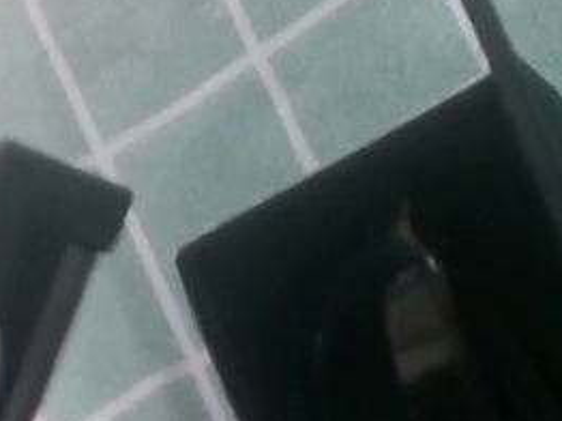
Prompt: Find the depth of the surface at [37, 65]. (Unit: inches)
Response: 11.4 in

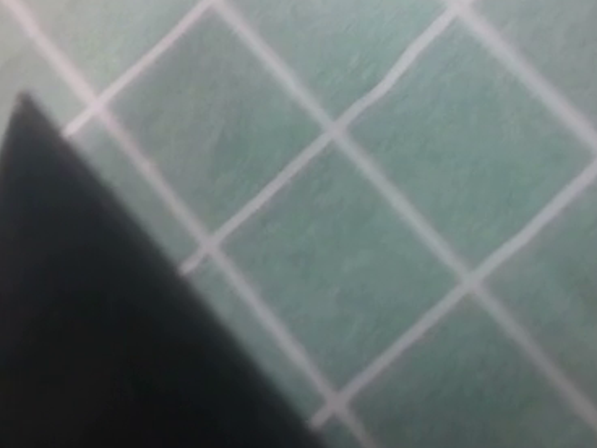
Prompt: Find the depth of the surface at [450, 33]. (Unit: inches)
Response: 8.8 in

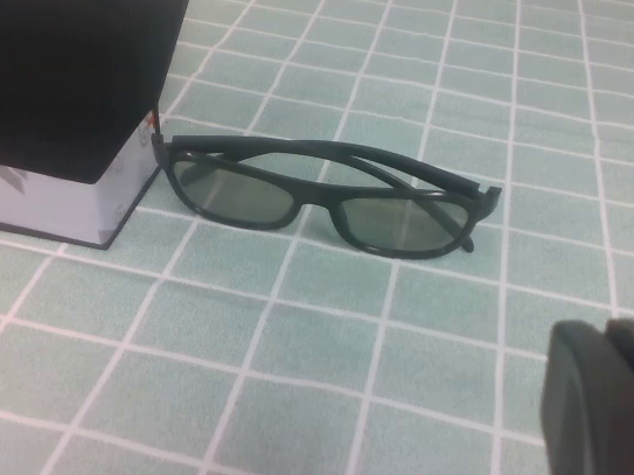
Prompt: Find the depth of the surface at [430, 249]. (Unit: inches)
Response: 12.9 in

